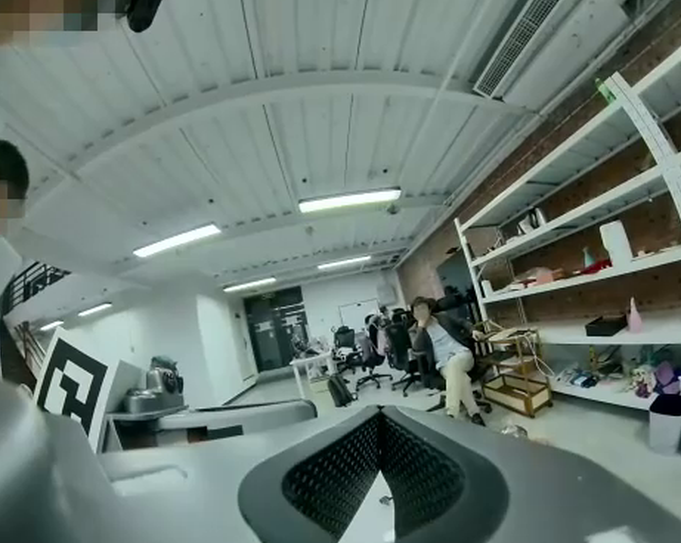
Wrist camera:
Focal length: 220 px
**Depth reading at the point at [322, 407]? Use m. Tell me briefly.**
Looks like 2.86 m.

**i need the depth for the point at [247, 294]
Use m. Answer in a sentence.**
It's 5.62 m away.

**Between the point at [247, 294] and the point at [573, 400], what's the distance? Use m. Tell me briefly.**
approx 6.25 m

**Need depth of the point at [347, 146] from the camera. Use m. Answer in a sentence.**
It's 2.21 m away.

**Note to self: check how much farther the point at [250, 306] is from the camera than the point at [259, 142]. Use m. Tell me briefly.**
3.66 m.

**The point at [523, 276] nearer to the lens than the point at [573, 400]? Reply YES or NO.**
NO

